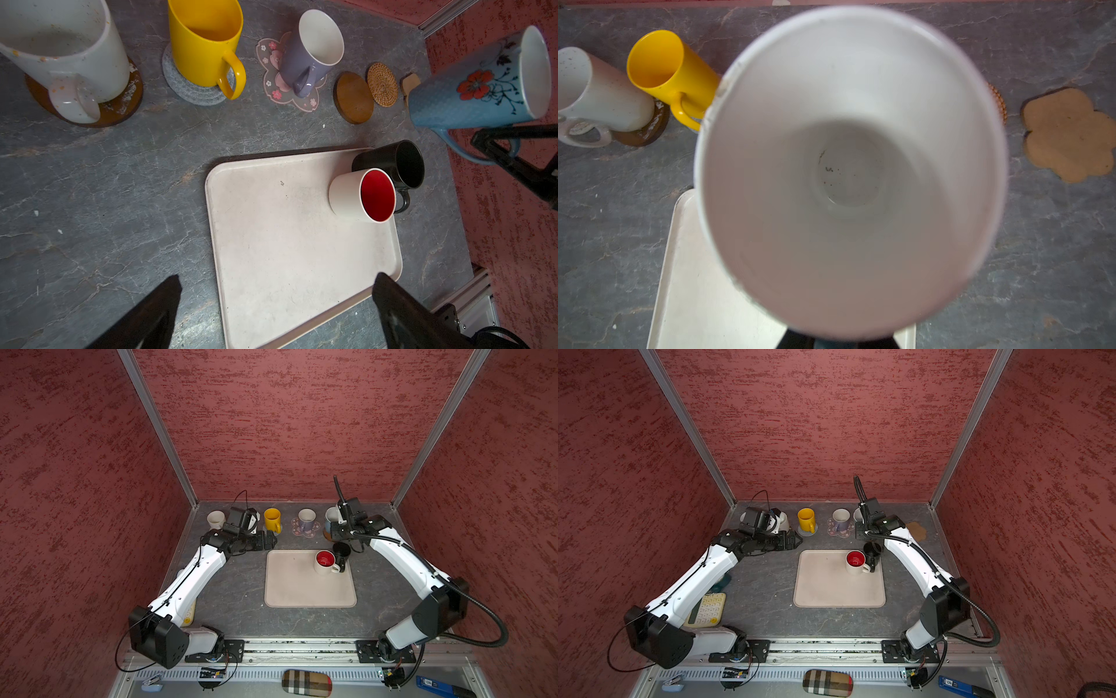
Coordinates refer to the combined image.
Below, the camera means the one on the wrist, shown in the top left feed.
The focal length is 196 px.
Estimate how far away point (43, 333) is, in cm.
20.8
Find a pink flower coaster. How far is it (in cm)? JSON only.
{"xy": [271, 87], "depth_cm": 36.1}
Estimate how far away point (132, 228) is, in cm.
25.1
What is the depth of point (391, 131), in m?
0.49
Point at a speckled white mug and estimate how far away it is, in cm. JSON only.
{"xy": [69, 58], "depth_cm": 16.0}
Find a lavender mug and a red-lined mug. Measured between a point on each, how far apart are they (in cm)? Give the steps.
Lavender mug: at (308, 58), depth ≈ 29.7 cm
Red-lined mug: at (347, 195), depth ≈ 33.1 cm
Offset across the image ≈ 21.1 cm
Depth offset = 33.1 − 29.7 = 3.4 cm
Distance = √(offset across the image² + depth offset²) = √(21.1² + 3.4²) = 21.4 cm
